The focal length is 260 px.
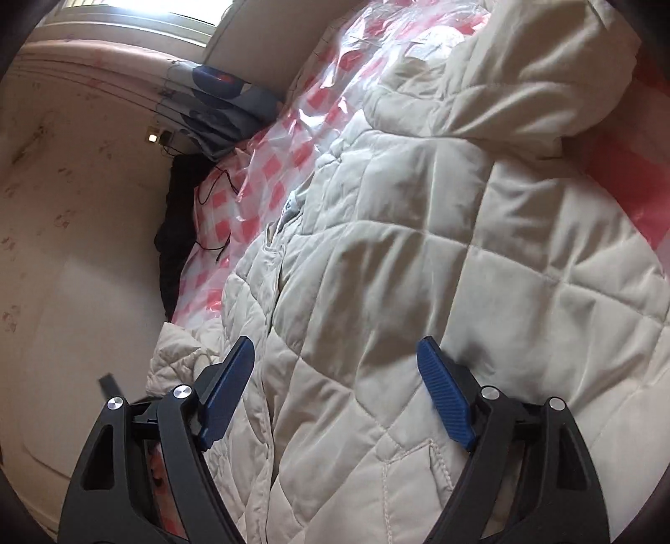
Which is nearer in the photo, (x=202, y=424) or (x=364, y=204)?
(x=202, y=424)

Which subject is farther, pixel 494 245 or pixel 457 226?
pixel 457 226

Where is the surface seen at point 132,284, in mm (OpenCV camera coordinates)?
(-800, 49, 780)

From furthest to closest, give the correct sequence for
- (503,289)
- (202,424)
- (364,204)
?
1. (364,204)
2. (503,289)
3. (202,424)

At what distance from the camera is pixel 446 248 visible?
0.427 ft

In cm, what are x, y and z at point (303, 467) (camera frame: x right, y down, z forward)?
(-2.3, 13.9, 14.3)

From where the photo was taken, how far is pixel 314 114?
1.612 feet

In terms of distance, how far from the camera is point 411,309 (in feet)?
0.453

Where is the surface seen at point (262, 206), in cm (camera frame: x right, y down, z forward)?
(-17.6, -15.9, 59.1)

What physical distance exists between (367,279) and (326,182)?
0.184 m

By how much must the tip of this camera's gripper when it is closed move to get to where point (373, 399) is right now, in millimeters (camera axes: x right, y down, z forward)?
(21, 38, 6)

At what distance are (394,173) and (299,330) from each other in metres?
0.148

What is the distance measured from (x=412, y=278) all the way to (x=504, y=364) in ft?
0.239

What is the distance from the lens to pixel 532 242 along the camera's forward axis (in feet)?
0.294

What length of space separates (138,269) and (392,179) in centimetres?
107.2

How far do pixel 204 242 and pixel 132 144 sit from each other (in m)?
0.787

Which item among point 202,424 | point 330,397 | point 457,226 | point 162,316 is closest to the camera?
point 202,424

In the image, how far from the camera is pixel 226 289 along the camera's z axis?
47.2 centimetres

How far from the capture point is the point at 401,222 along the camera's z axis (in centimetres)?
15.9

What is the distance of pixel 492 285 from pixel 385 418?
0.293ft

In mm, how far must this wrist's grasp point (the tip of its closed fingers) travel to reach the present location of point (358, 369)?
38

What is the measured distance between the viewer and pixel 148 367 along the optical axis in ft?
2.194

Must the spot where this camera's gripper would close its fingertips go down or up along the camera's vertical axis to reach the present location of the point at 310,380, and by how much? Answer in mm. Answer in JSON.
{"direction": "down", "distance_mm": 47}

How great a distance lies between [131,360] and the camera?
0.638 metres

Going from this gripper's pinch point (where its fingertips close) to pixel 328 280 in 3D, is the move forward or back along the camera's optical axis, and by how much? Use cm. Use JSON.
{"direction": "forward", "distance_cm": 7.2}

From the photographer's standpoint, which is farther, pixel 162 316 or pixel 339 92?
pixel 162 316

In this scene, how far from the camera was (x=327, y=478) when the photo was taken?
4.92 inches
